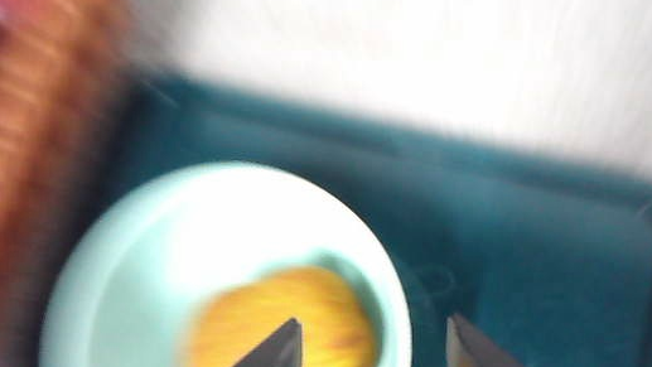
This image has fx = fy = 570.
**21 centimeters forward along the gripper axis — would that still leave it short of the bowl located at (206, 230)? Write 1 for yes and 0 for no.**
0

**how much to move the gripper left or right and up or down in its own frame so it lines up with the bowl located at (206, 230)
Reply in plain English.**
Shift 6.8 centimeters left and 2.3 centimeters down.

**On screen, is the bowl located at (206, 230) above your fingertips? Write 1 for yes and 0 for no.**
1.

